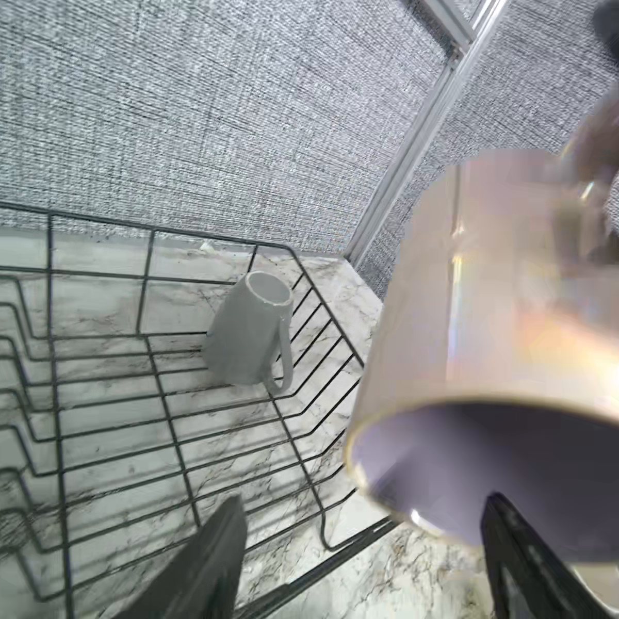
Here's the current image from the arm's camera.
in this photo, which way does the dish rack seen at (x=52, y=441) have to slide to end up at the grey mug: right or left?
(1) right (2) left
1
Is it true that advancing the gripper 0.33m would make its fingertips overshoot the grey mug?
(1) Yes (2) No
1
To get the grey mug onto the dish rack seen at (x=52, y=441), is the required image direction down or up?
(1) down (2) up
1
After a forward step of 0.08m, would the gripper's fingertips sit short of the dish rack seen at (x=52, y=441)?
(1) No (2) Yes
2
